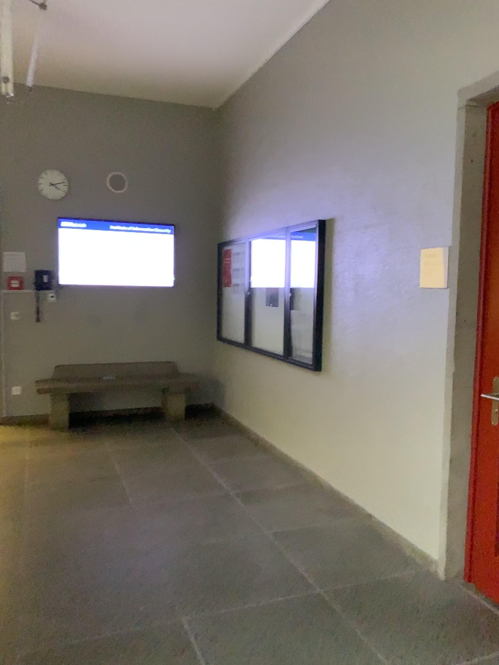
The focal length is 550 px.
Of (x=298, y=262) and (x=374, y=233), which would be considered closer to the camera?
(x=374, y=233)

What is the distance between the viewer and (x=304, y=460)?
436 centimetres

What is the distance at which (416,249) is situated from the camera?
3051 mm

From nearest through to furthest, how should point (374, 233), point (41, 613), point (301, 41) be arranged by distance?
point (41, 613)
point (374, 233)
point (301, 41)

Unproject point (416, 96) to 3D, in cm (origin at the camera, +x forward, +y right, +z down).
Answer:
(302, 92, -125)

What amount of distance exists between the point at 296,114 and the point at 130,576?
3.52m

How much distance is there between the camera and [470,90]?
8.48 feet

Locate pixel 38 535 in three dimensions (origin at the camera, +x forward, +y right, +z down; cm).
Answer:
(326, -124, 124)

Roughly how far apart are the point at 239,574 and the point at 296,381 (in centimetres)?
189

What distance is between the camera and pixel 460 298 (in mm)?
2715

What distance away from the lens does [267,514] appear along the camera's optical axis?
3.61 m

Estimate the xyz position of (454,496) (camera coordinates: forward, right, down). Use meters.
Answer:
(2.78, 1.04, 0.86)

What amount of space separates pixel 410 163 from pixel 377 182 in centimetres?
33

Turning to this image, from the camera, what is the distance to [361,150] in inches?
140

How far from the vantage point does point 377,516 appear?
3.41 m

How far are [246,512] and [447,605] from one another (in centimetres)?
140

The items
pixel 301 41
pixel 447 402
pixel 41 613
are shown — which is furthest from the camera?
pixel 301 41

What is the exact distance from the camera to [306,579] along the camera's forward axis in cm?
283

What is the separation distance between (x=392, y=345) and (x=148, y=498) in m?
1.97

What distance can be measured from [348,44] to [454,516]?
119 inches

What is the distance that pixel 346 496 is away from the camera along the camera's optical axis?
3760 millimetres

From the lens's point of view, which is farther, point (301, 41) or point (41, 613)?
point (301, 41)

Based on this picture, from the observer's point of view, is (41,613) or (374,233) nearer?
(41,613)
